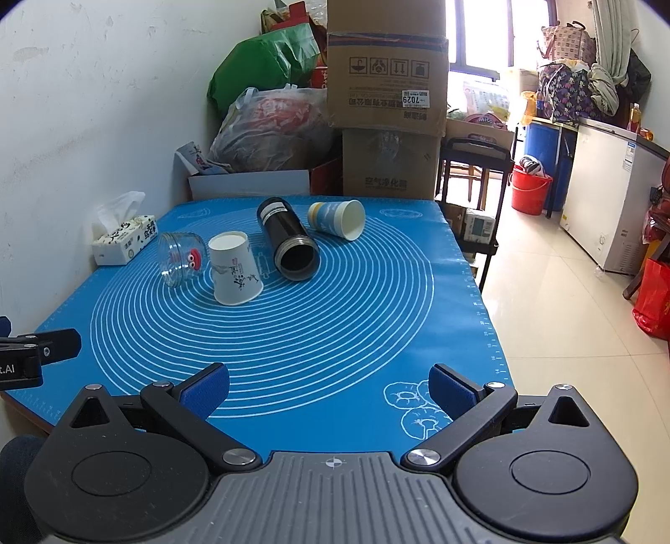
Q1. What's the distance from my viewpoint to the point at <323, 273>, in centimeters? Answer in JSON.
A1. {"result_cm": 44.9}

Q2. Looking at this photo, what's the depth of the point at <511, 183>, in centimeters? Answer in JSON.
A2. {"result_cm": 197.7}

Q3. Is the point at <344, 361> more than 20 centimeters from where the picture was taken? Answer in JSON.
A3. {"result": true}

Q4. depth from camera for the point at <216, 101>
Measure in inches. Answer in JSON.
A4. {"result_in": 32.0}

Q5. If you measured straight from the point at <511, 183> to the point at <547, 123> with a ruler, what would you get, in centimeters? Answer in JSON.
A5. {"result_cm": 57.3}

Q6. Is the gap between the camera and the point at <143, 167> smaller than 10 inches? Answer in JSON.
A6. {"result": false}

